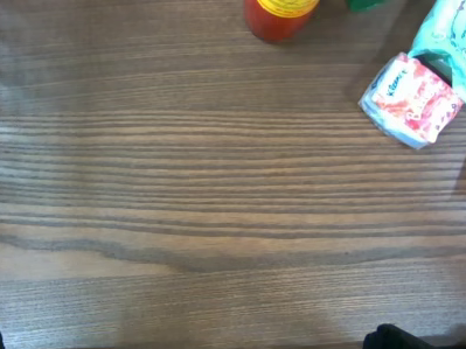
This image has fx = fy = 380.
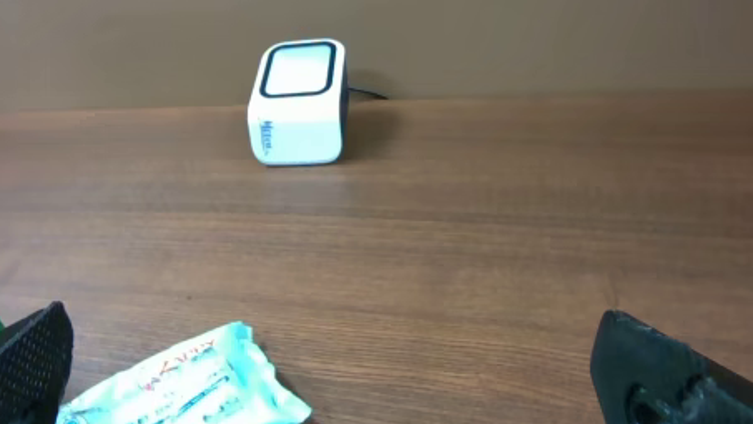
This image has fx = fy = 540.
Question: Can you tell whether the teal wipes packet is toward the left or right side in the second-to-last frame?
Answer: Right.

